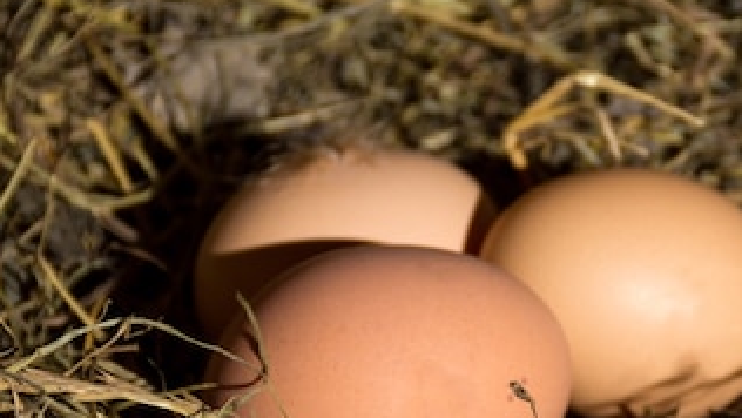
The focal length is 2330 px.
Query: Work out how far the egg at (398, 372) is from the camera's viewpoint. I need it in cm.
Result: roughly 35.6 cm
